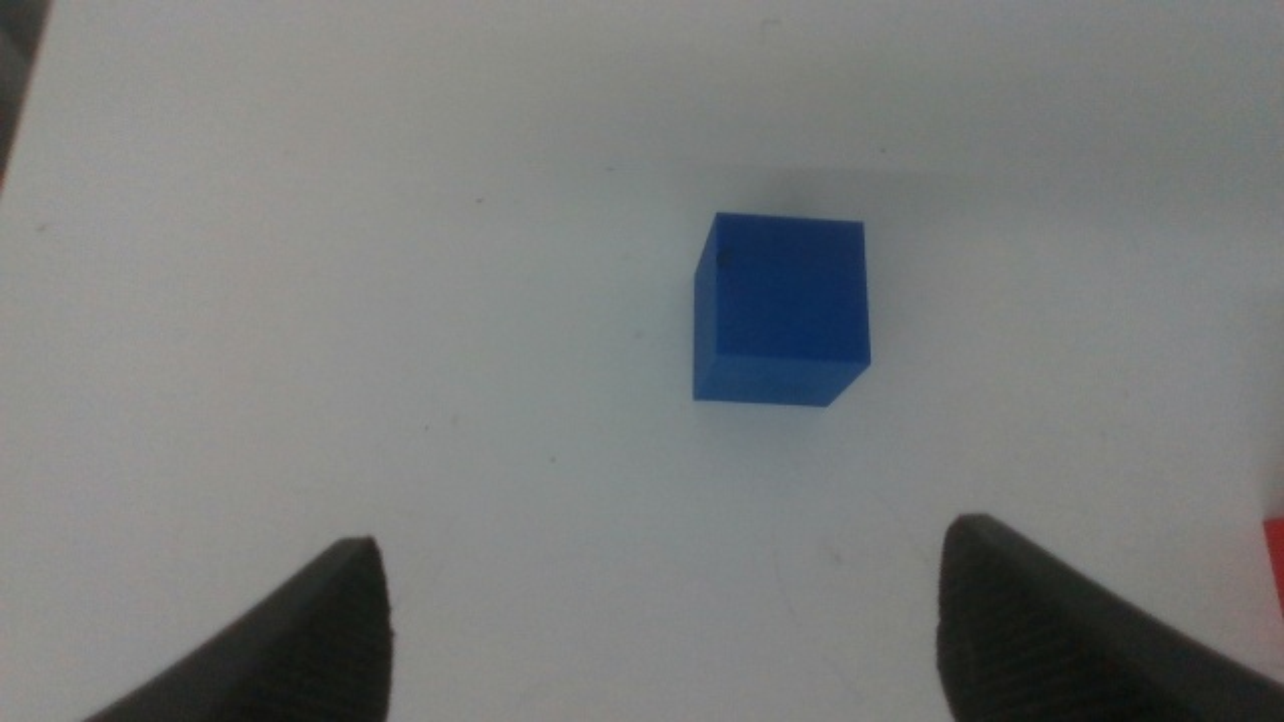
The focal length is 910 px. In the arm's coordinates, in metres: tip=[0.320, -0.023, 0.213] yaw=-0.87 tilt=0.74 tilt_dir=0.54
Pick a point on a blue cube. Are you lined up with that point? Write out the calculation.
Blue cube: at (783, 301)
Going straight down, the gripper lands at: (583, 666)
Error right in the image ~ 0.062 m
Error up in the image ~ 0.108 m
Image right, in the arm's axes = (cos(yaw), sin(yaw)) = (cos(-0.87), sin(-0.87)) = (0.645, -0.764)
Image up, in the arm's axes = (-sin(yaw), cos(yaw)) = (0.764, 0.645)
Move = error right * image right + error up * image up = 0.062 * (0.645, -0.764) + 0.108 * (0.764, 0.645) = (0.123, 0.022) m
Target = tip + move = (0.320, -0.023) + (0.123, 0.022) = (0.443, -0.001) m
Distance to move = sqrt(0.123**2 + 0.022**2) = 0.125 m
Lined up (within 0.02 m)? 0.125 >= 0.02, so no
